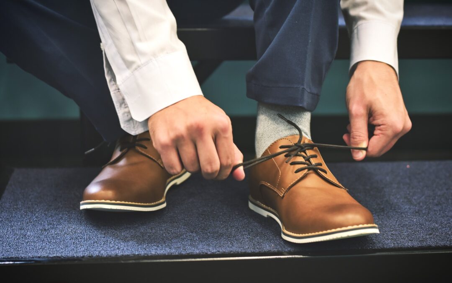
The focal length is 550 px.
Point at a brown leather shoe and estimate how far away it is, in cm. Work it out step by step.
Location: (305, 193)
Edges: (259, 158), (360, 235)
Size in the image = sqrt((360 - 259)^2 + (235 - 158)^2) = 127 px
True size: about 19.6 cm
Distance from the camera = focal length * true size / size in the image = 550 * 19.6 / 127 = 84.9 cm
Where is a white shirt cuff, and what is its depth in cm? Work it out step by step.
Location: (159, 84)
Edges: (126, 102), (192, 67)
Size in the image = sqrt((192 - 126)^2 + (102 - 67)^2) = 75 px
True size: about 9.8 cm
Distance from the camera = focal length * true size / size in the image = 550 * 9.8 / 75 = 71.9 cm
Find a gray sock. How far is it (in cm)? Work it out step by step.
Location: (278, 125)
Edges: (255, 133), (309, 112)
Size in the image = sqrt((309 - 255)^2 + (133 - 112)^2) = 58 px
True size: about 9.4 cm
Distance from the camera = focal length * true size / size in the image = 550 * 9.4 / 58 = 89.1 cm
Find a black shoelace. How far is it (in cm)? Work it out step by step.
Location: (295, 153)
Edges: (232, 167), (366, 147)
Size in the image = sqrt((366 - 232)^2 + (167 - 147)^2) = 135 px
True size: about 21.4 cm
Distance from the camera = focal length * true size / size in the image = 550 * 21.4 / 135 = 87.2 cm
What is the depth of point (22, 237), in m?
0.83
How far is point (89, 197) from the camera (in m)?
0.85
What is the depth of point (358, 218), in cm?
77.1
